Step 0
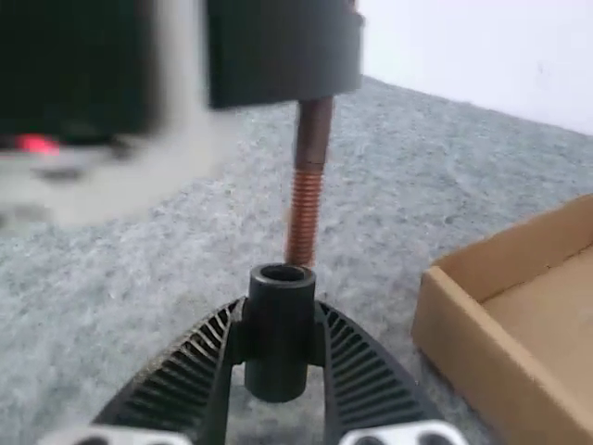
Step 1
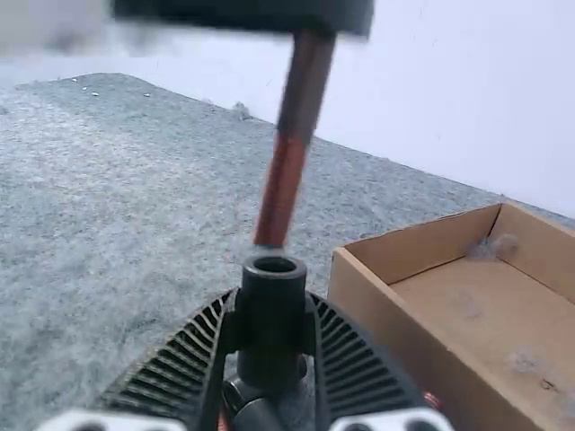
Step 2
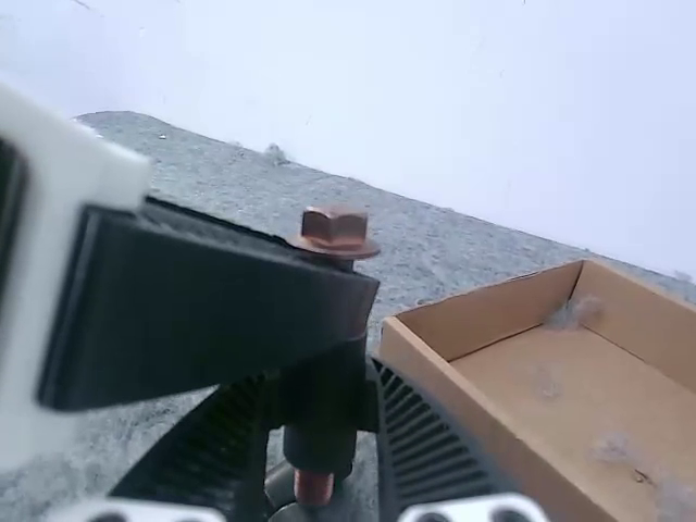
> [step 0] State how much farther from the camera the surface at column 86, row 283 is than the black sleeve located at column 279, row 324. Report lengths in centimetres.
My estimate is 9.2 cm.
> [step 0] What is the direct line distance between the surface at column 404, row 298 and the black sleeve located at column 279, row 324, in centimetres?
Roughly 10.2 cm in a straight line.
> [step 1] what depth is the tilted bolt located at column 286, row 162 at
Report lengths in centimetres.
Its depth is about 9.0 cm.
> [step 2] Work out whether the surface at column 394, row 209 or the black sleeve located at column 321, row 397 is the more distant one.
Farther: the surface at column 394, row 209
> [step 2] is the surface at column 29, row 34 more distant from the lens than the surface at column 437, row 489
Yes
